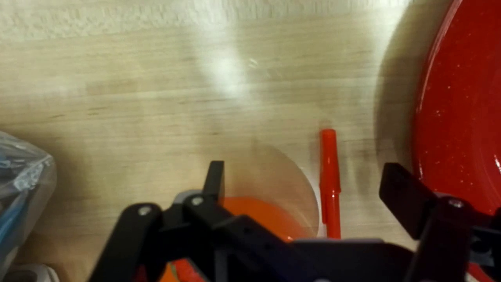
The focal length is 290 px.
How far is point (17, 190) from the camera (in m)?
0.15
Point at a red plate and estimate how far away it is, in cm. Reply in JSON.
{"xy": [456, 138], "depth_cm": 14.8}
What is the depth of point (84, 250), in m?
0.20
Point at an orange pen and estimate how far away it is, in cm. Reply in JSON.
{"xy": [329, 169], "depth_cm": 17.2}
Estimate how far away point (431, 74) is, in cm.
13.6
